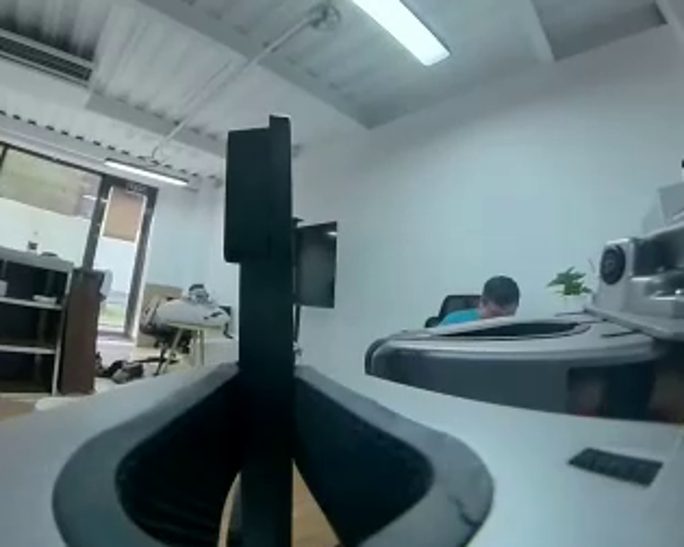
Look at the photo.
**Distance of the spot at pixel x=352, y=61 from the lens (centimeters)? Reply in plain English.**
The z-distance from the camera to the spot at pixel x=352, y=61 is 226.6 cm.

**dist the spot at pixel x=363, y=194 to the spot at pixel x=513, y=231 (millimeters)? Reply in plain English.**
The vector from the spot at pixel x=363, y=194 to the spot at pixel x=513, y=231 has a length of 1369 mm.

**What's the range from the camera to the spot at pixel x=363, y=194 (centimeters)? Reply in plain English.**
In this image, the depth of the spot at pixel x=363, y=194 is roughly 304.6 cm.

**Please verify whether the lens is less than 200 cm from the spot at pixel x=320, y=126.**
No

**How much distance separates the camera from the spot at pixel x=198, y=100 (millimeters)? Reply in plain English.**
Measured from the camera, the spot at pixel x=198, y=100 is 2779 mm away.

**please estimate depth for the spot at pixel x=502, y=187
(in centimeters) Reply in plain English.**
The camera sees the spot at pixel x=502, y=187 at a depth of 227.5 cm.

